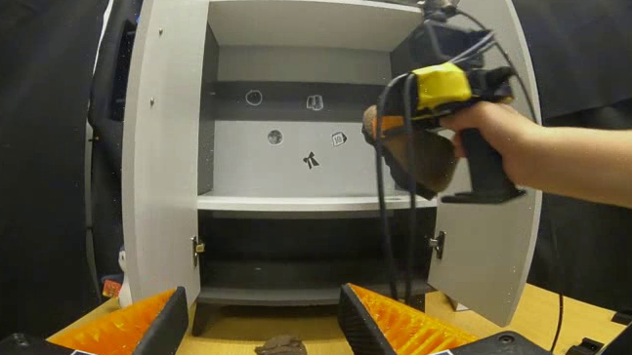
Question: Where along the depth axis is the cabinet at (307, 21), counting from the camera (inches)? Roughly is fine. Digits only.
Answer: 25

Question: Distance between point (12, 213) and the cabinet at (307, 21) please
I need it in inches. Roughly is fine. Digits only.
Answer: 39

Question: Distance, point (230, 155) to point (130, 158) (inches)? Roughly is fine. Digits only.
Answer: 21

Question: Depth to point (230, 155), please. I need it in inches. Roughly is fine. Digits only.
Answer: 31

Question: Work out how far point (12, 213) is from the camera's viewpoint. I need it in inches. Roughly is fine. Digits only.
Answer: 22

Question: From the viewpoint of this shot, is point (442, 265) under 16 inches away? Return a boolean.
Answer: False

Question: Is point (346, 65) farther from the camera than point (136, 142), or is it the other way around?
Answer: point (346, 65)

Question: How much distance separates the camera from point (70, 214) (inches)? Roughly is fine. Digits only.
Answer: 32

